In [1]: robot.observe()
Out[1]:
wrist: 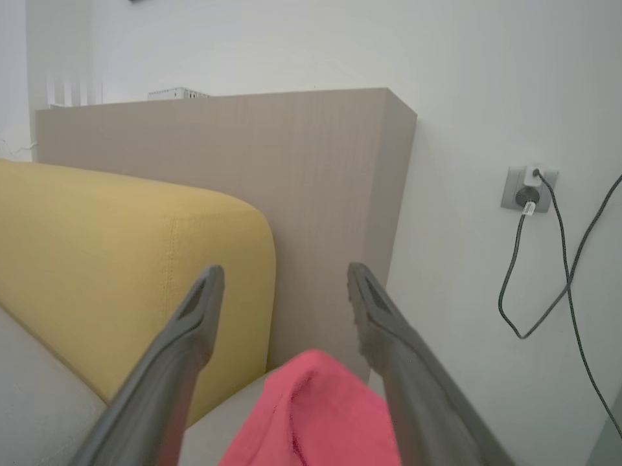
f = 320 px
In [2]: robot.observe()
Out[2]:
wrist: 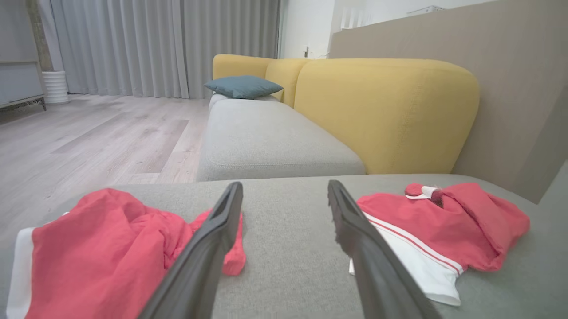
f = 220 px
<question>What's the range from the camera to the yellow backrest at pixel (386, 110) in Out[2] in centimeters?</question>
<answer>72.2cm</answer>
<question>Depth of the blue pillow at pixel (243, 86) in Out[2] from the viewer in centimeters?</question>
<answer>164.3cm</answer>
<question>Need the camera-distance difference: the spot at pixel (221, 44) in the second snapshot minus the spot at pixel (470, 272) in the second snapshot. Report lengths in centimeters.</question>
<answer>298.0cm</answer>
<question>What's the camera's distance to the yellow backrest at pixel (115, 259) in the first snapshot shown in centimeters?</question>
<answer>48.6cm</answer>
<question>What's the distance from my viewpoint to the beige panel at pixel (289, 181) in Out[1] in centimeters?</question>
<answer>68.8cm</answer>
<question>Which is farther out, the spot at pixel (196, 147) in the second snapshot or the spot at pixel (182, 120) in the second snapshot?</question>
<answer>the spot at pixel (182, 120) in the second snapshot</answer>
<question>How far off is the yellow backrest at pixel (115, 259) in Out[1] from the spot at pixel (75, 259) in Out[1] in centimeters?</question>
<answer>13.7cm</answer>
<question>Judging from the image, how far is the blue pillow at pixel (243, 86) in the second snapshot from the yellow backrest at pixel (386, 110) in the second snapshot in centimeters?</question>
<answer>120.6cm</answer>
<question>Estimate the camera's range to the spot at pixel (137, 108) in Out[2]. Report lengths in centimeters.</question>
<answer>255.9cm</answer>
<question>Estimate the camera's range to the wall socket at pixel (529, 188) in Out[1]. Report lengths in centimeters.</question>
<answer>68.3cm</answer>
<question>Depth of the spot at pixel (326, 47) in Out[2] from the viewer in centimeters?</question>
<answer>181.0cm</answer>
